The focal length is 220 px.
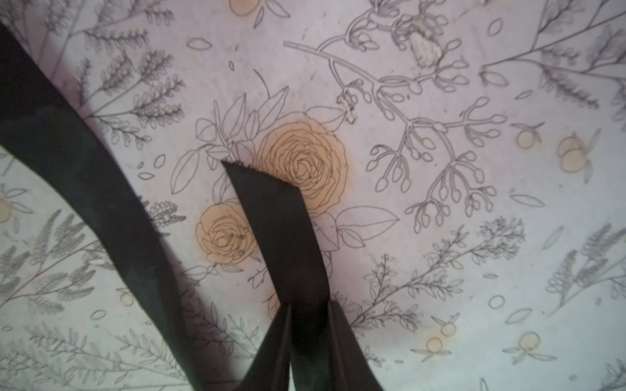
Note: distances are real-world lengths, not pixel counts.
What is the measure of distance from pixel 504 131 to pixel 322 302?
0.320ft

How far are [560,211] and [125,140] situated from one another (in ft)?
0.595

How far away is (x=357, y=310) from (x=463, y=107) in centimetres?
8.9

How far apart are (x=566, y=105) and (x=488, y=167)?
3.5 cm

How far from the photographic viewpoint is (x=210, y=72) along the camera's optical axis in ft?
0.289

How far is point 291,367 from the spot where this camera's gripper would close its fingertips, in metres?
0.025

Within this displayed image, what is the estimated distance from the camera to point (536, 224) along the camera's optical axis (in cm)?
8.9

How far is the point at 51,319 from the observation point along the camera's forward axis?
10.4 cm

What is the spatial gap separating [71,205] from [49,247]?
24 millimetres

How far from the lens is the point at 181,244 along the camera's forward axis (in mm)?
97

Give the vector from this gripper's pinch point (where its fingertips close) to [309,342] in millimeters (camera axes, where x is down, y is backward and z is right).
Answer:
(12, -2, 1)

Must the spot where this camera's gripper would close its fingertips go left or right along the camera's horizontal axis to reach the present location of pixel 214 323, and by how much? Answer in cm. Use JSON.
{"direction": "left", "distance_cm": 4.2}

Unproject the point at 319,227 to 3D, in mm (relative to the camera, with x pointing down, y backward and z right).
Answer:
(15, -93, 4)

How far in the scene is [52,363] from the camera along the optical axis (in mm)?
106

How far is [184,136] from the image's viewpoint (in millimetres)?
91

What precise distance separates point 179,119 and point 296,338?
10.1 cm

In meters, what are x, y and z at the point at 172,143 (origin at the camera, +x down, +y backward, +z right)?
(-0.018, -0.092, -0.057)

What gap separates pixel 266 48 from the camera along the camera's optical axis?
0.086 meters

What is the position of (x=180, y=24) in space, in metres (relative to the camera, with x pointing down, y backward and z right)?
(-0.061, -0.087, -0.051)

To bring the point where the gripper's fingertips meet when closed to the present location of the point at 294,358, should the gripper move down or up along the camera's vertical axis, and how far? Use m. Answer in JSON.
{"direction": "down", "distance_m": 0.020}

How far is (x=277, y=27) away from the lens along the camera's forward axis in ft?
0.279

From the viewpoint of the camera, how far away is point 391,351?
0.323ft

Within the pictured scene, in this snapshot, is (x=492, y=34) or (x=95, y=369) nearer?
(x=492, y=34)
